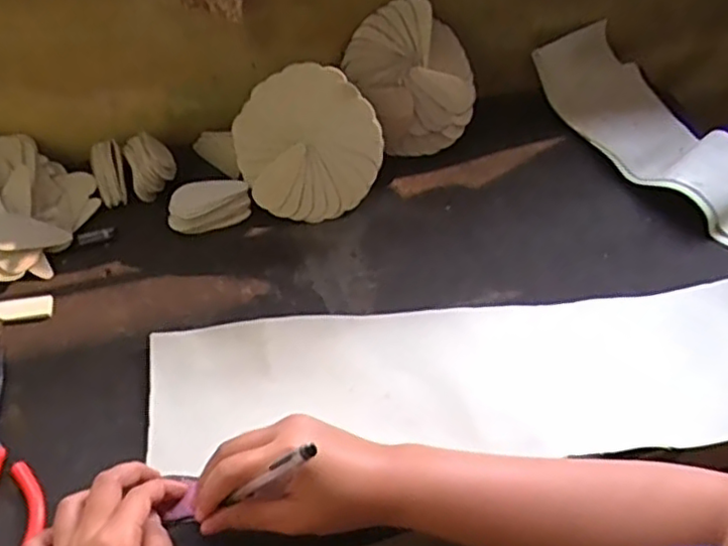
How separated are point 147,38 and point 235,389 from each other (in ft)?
1.112

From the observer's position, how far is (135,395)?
487 mm

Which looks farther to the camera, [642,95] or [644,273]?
[642,95]

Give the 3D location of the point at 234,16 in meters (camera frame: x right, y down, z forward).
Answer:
(-0.119, -0.235, 0.598)

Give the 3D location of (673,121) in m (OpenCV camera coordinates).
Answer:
(0.348, -0.171, 0.751)

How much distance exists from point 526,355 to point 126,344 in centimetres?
33.1

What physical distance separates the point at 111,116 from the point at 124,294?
0.209 m

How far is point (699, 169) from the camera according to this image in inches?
26.15

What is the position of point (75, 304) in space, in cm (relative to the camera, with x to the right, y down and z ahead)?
(-24.0, 2.6, 53.9)

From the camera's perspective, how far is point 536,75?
0.733 meters

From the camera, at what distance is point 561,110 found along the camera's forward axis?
74.9cm

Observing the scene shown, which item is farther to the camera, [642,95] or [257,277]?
[642,95]

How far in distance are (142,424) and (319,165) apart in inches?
10.56

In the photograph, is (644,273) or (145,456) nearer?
(145,456)

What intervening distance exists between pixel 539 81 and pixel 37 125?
529 millimetres

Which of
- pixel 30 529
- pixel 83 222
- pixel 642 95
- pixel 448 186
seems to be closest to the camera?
pixel 30 529

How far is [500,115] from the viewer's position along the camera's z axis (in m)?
0.748

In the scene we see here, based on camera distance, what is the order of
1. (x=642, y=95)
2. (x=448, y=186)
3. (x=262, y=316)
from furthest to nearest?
1. (x=642, y=95)
2. (x=448, y=186)
3. (x=262, y=316)

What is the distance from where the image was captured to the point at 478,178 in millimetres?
679

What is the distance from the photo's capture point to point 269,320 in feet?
1.716

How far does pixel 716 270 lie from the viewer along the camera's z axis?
0.624m

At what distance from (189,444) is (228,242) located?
208 mm

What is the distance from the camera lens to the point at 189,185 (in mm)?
600
